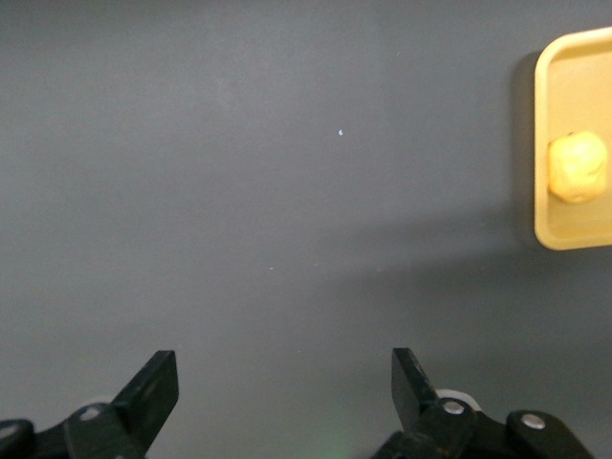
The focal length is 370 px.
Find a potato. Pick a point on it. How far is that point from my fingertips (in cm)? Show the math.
Where the fingertips would meet: pixel (285, 373), depth ≈ 16.4 cm
Potato: pixel (579, 167), depth ≈ 43.9 cm
Ahead = object depth - fingertip depth = 43.9 - 16.4 = 27.5 cm
Right of the fingertips ≈ 33.3 cm
Down from the fingertips ≈ -14.1 cm
Total distance = sqrt(ahead^2 + right^2 + down^2) = sqrt(27.5^2 + 33.3^2 + (-14.1)^2) = 45.4 cm
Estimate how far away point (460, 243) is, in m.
0.53
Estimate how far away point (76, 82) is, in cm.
51.1
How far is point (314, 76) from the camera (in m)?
0.49
